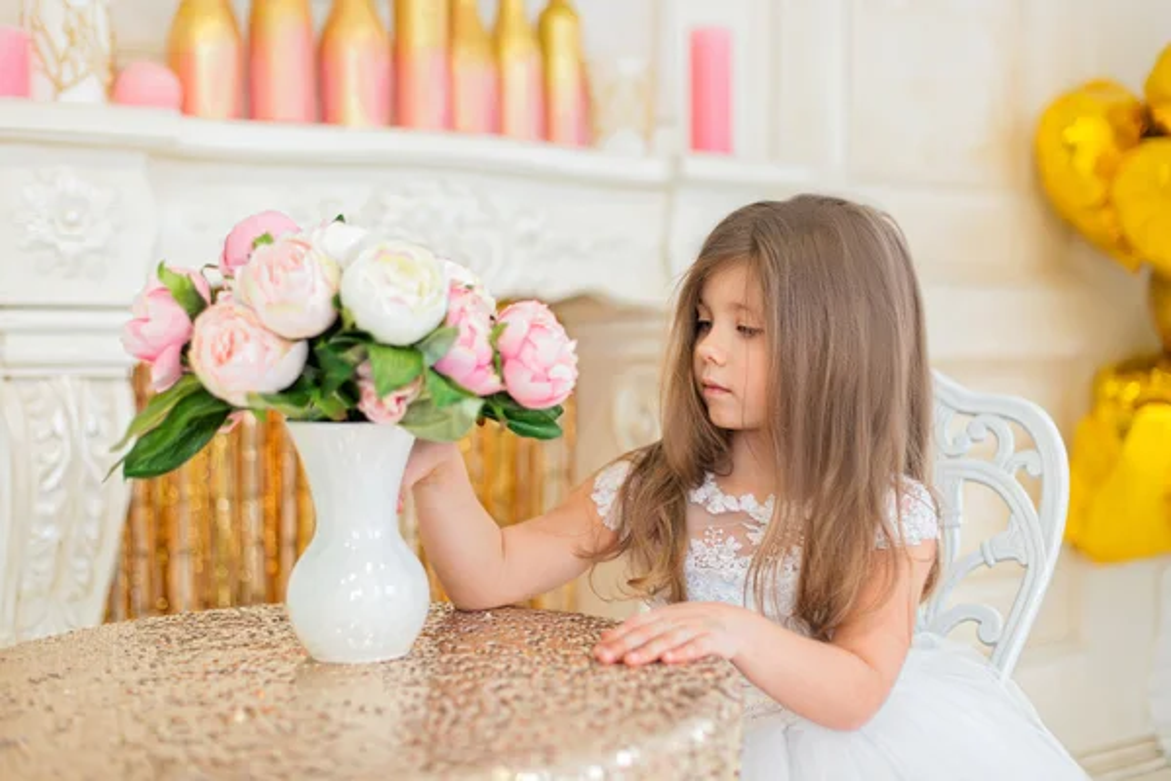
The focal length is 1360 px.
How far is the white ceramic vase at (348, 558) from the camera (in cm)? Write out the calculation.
Endpoints: (357, 422), (357, 663)
Physical size ~ 20.8 cm
Size in pixels = 663 - 422 = 241 px
Depth = focal length * physical size / size in pixels = 1360 * 20.8 / 241 = 117.4 cm
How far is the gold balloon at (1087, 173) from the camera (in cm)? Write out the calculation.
Endpoints: (1105, 79), (1102, 252)
Physical size ~ 35.0 cm
Size in pixels = sqrt((1105 - 1102)**2 + (252 - 79)**2) = 173 px
Depth = focal length * physical size / size in pixels = 1360 * 35.0 / 173 = 275.1 cm
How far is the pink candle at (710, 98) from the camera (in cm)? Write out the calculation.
Endpoints: (711, 26), (710, 152)
Physical size ~ 22.7 cm
Size in pixels = sqrt((711 - 710)**2 + (152 - 26)**2) = 126 px
Depth = focal length * physical size / size in pixels = 1360 * 22.7 / 126 = 245.0 cm
